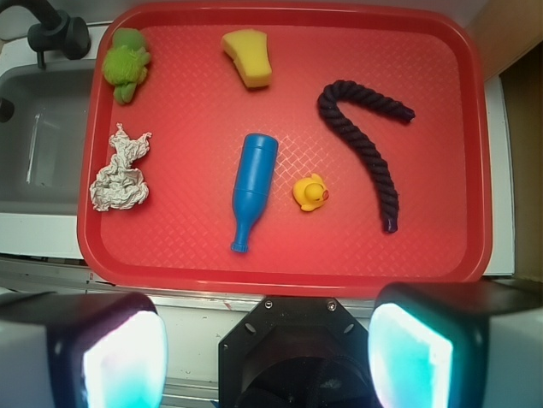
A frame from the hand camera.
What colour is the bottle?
The bottle is blue.
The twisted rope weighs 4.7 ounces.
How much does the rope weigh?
4.7 ounces
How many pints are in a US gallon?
There are 8 pints in a US gallon.
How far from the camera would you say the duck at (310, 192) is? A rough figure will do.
The depth of the duck at (310, 192) is 0.28 m.
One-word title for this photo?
Assortment
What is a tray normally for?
It is normally used for holding or carrying things.
